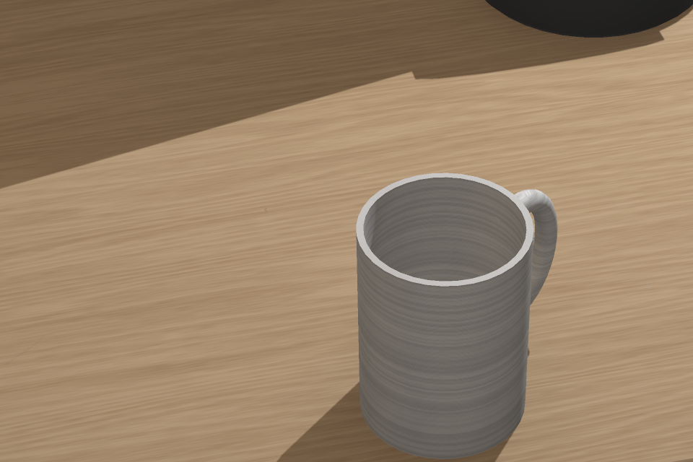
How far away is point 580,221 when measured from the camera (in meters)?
1.00

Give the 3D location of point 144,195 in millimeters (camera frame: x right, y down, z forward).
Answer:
(-100, -17, 1024)

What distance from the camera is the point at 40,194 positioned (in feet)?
3.37

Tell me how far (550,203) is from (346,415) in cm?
12.8

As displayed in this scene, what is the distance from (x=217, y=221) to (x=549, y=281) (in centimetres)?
16.5

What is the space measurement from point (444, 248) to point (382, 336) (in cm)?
6.5

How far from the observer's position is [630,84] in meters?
1.09

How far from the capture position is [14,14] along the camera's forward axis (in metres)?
1.15

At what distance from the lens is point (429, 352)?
84.3 centimetres

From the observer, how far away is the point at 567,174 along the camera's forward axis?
3.383 ft

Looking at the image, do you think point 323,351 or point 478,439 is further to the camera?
point 323,351

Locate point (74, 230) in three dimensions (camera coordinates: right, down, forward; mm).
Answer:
(-132, 0, 1004)

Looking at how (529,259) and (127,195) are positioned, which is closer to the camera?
(529,259)

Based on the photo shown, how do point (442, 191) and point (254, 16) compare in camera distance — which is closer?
point (442, 191)

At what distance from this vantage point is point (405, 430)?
87.7 centimetres

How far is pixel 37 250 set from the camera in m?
0.99

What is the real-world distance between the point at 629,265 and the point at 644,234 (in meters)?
0.02
